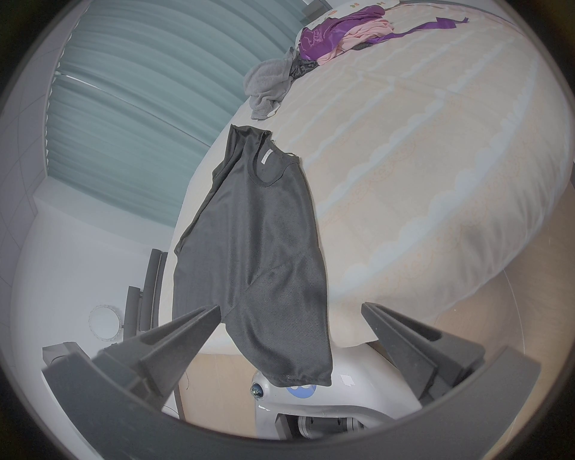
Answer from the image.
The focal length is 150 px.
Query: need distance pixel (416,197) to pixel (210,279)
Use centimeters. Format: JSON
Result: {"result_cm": 33.6}
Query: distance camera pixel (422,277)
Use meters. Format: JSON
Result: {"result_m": 0.082}
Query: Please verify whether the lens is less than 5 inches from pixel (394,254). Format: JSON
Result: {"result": true}
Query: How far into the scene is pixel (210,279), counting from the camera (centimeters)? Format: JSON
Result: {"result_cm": 28.1}
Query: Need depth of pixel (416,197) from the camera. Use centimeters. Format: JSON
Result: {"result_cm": 9.6}
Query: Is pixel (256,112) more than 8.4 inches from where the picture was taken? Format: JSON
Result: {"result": true}
